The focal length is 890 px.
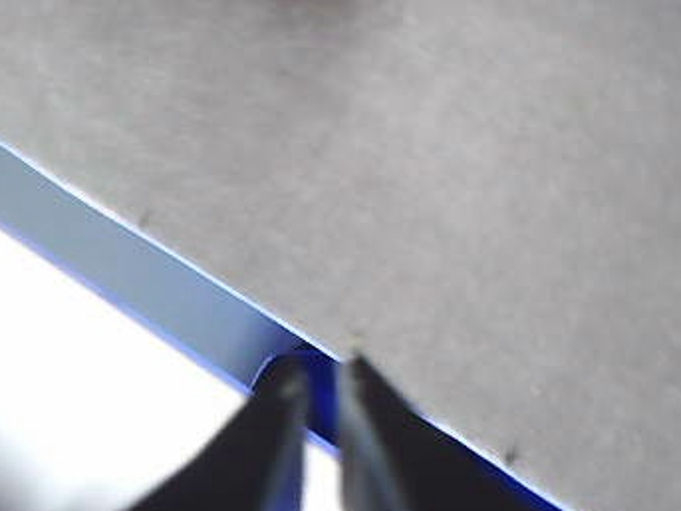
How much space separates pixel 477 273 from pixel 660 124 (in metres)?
0.10

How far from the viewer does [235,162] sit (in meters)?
0.45

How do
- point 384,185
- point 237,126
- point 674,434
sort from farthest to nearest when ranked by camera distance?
1. point 237,126
2. point 384,185
3. point 674,434

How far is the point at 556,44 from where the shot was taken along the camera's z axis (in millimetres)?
396

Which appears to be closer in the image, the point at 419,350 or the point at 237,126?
the point at 419,350

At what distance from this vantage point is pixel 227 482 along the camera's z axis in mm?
92

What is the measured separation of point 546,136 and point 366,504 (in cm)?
29.7

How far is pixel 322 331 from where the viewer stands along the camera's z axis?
41.5 centimetres

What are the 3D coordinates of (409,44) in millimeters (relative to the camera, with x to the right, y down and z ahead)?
(33, -101, 422)

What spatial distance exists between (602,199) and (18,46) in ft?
1.12

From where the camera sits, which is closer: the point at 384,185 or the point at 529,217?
the point at 529,217

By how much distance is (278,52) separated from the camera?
17.67 inches

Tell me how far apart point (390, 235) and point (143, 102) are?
16.1 centimetres

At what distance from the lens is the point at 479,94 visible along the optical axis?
0.41 metres

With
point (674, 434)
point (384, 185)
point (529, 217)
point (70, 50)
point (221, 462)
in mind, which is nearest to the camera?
point (221, 462)

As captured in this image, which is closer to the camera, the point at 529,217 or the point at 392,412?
the point at 392,412

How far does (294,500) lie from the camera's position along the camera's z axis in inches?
4.99

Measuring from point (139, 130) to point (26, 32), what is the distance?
107 millimetres

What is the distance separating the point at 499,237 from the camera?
0.39 metres

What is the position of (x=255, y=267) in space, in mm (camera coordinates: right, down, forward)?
(-41, 6, 434)

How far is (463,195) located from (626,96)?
0.08 m

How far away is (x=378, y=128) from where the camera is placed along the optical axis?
422 mm

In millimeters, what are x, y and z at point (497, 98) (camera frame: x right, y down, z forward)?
(71, -71, 402)
